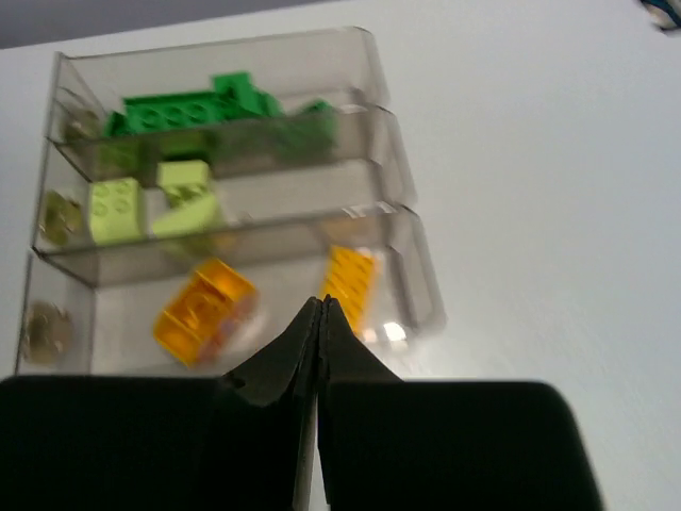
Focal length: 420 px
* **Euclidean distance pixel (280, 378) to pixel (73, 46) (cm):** 45
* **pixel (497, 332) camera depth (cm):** 29
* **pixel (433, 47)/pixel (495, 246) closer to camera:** pixel (495, 246)
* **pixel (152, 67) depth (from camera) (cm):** 32
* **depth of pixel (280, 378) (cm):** 8
